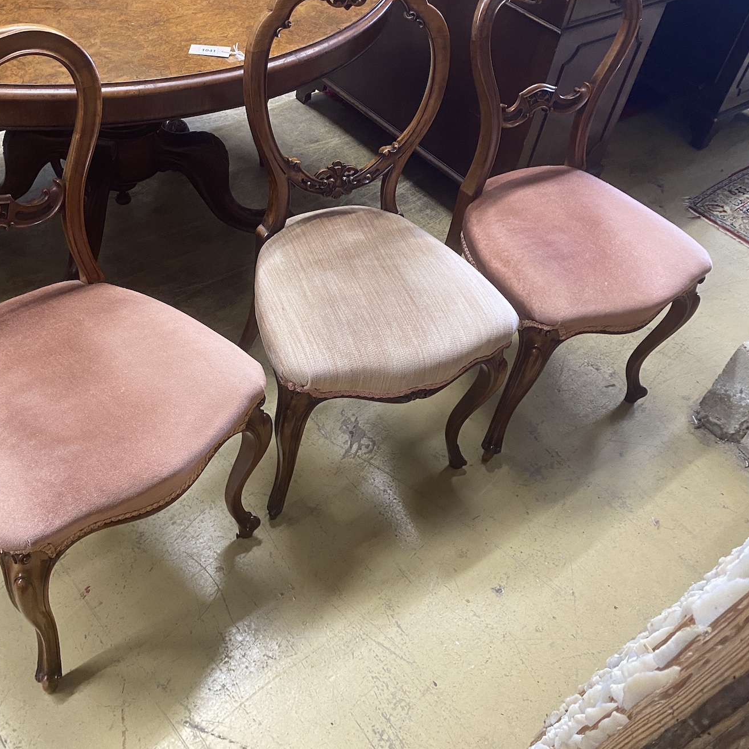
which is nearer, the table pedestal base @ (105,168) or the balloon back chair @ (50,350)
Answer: balloon back chair
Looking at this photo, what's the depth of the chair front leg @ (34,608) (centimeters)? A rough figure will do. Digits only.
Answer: 129
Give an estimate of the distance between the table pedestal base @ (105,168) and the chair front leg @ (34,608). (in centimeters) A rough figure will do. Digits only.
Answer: 106
